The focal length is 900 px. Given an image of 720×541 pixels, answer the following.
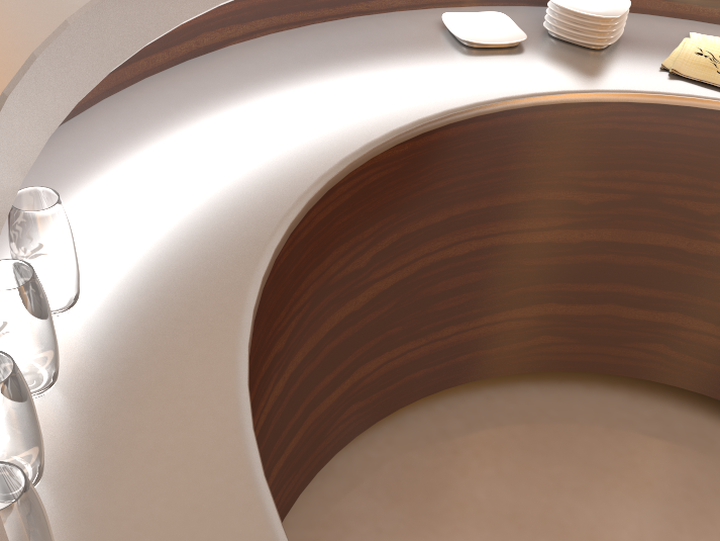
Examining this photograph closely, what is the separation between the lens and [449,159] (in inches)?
63.1

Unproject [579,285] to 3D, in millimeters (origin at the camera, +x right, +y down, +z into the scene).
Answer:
(482, 33, 1945)

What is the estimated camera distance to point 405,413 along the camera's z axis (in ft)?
6.83

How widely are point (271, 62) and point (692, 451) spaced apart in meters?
1.30

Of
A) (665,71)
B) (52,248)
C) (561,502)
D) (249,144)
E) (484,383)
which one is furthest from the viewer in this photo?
(484,383)

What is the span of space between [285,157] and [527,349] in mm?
919

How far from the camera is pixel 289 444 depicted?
1.60 meters

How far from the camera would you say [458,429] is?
2053 mm

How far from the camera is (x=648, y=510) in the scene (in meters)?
1.90

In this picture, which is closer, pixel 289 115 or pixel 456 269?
pixel 289 115

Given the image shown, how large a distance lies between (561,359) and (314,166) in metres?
0.99

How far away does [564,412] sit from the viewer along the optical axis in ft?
6.96

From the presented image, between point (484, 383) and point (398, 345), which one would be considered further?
point (484, 383)

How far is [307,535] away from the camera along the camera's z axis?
5.88 feet

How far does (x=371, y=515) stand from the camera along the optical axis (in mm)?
1843

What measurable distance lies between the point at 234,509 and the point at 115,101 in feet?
2.69

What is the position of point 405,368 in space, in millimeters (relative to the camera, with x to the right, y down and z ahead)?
(97, 208, 1892)

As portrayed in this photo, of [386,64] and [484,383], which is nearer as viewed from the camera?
[386,64]

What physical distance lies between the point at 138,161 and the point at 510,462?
3.63 feet

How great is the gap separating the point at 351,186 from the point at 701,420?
121cm

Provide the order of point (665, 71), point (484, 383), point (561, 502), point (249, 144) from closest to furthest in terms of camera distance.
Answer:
point (249, 144), point (665, 71), point (561, 502), point (484, 383)

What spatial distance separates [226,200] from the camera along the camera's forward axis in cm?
125

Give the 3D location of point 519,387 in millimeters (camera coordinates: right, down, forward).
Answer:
(393, 289, 2178)
